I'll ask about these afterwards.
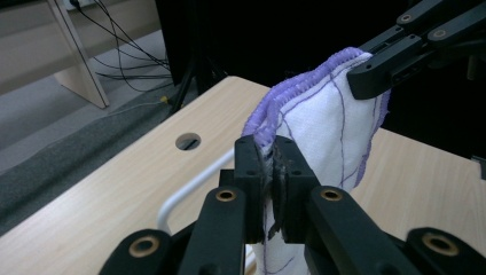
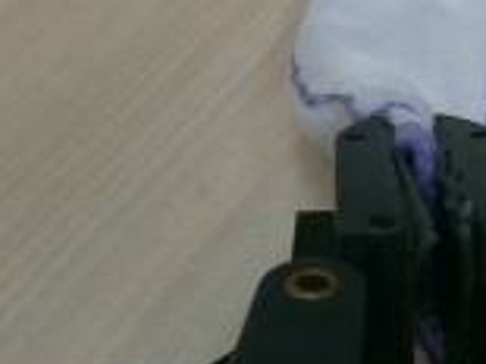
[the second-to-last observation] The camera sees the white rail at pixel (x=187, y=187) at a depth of 0.40 metres.
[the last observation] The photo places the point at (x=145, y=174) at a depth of 0.13 metres.
